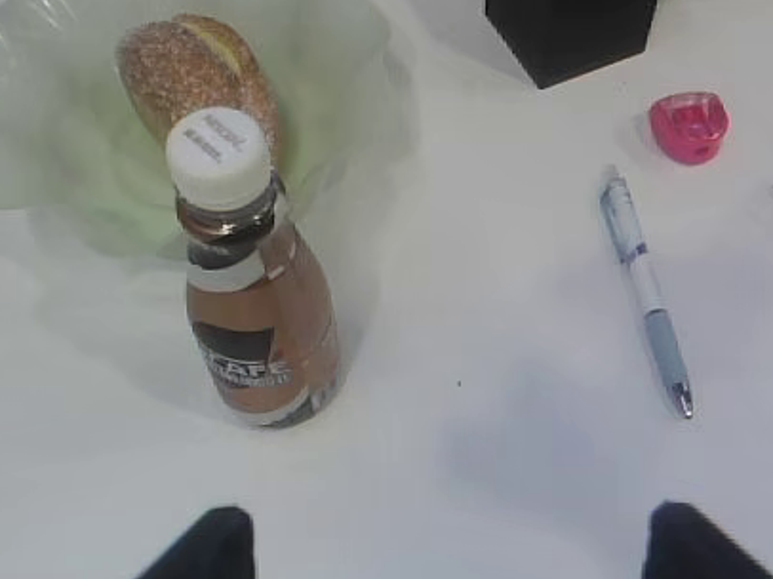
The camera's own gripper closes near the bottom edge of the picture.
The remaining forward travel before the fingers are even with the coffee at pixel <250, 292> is 221 mm.
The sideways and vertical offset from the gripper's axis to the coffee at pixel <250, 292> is 70 mm left and 39 mm down.
